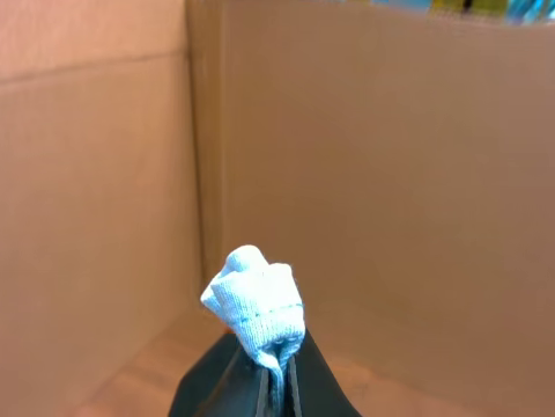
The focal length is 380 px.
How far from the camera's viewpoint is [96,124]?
2.010ft

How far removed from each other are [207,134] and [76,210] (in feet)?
0.970

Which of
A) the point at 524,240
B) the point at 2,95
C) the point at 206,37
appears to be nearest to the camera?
the point at 2,95

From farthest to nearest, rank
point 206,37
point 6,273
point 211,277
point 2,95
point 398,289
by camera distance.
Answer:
point 211,277 → point 398,289 → point 206,37 → point 6,273 → point 2,95

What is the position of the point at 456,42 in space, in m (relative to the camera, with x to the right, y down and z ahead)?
(0.253, -0.235, 0.527)

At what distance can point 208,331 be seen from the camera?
0.913 meters

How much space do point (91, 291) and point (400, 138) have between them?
619mm

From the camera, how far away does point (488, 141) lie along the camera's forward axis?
1.863 ft

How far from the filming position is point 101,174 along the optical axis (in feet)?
2.124

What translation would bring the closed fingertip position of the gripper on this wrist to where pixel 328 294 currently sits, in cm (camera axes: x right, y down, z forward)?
(11.6, 16.0, 75.0)

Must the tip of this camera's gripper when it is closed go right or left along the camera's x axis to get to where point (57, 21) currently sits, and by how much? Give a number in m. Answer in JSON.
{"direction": "left", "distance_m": 0.306}

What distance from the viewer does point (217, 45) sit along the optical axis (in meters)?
0.689

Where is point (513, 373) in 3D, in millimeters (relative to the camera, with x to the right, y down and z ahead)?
(468, 326, 733)

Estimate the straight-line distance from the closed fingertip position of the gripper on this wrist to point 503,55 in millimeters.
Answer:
573

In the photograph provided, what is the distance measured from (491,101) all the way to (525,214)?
0.192 m

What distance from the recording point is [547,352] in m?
0.682

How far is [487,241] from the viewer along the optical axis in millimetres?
639

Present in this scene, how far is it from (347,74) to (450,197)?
268 mm

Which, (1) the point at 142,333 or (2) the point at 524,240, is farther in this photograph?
(1) the point at 142,333

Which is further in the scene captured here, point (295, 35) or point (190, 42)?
point (190, 42)

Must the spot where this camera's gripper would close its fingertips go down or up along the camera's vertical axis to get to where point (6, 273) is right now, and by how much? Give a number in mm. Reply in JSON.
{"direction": "down", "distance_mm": 63}

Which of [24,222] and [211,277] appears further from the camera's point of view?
[211,277]

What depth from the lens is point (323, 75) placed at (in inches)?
24.81

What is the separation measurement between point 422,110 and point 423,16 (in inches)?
5.26

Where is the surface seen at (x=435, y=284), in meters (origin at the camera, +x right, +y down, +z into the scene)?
(0.304, 0.146, 0.719)

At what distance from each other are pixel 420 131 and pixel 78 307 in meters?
0.671

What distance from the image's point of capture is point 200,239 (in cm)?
95.0
